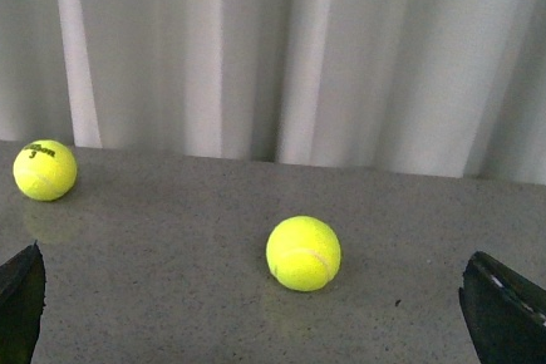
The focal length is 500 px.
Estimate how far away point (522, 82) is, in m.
0.621
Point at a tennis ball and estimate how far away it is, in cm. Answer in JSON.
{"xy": [301, 251], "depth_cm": 44.4}
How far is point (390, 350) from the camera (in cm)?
41.1
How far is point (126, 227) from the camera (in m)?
0.545
